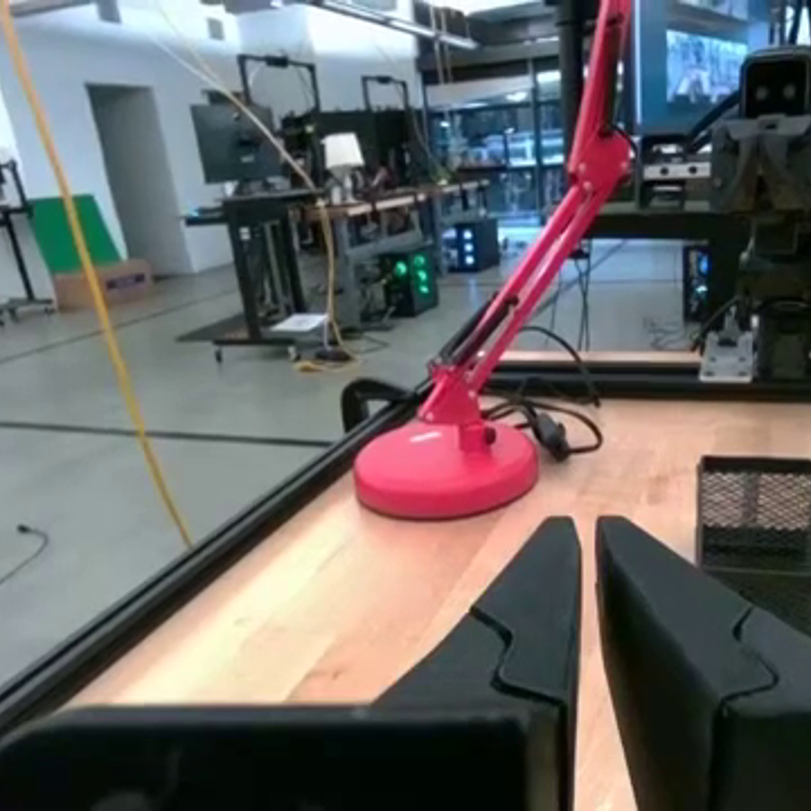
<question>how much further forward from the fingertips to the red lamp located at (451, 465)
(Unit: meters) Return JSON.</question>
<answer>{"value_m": 0.408}</answer>
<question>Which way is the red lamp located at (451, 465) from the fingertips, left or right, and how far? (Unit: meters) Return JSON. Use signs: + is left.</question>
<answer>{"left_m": 0.056}</answer>
